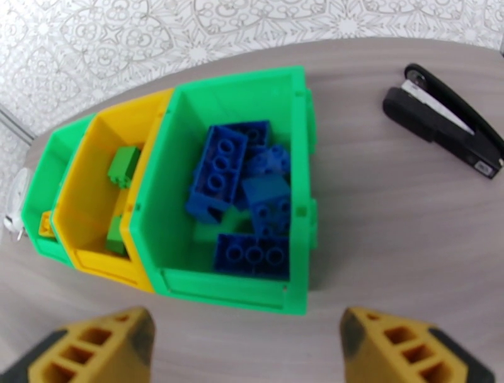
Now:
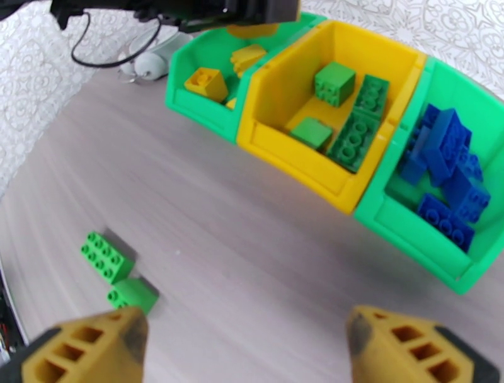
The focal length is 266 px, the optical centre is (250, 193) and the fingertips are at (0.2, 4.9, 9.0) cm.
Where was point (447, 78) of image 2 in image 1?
[202, 94]
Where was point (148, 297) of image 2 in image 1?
out of view
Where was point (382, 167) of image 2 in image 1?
[140, 252]
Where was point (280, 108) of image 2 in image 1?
[94, 222]
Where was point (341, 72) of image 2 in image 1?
[124, 156]
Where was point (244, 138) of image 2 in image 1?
[77, 265]
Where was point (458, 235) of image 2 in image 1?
[275, 252]
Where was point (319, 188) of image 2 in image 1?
[126, 283]
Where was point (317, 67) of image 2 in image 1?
[108, 163]
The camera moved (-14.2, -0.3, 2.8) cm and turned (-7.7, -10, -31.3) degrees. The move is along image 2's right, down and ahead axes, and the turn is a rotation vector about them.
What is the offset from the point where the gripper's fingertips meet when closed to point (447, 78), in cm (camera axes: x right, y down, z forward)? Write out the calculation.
In image 1: (202, 94)
Lens distortion: too large to triangulate
Depth ~ 18.0 cm
Right of the camera ~ 19.5 cm
Down from the camera ~ -11.4 cm
From the fingertips = (right, down, depth) - fingertips = (19.5, -11.4, 18.0) - (0.2, 4.9, 9.0) = (19.3, -16.3, 9.0) cm
Between the fingers? no
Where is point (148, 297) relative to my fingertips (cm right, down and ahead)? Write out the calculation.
In image 1: out of view, so can't triangulate
Depth ~ 21.7 cm
Right of the camera ~ -9.4 cm
Down from the camera ~ 9.6 cm
From the fingertips = (right, down, depth) - fingertips = (-9.4, 9.6, 21.7) - (0.2, 4.9, 9.0) = (-9.6, 4.7, 12.7) cm
Between the fingers? no
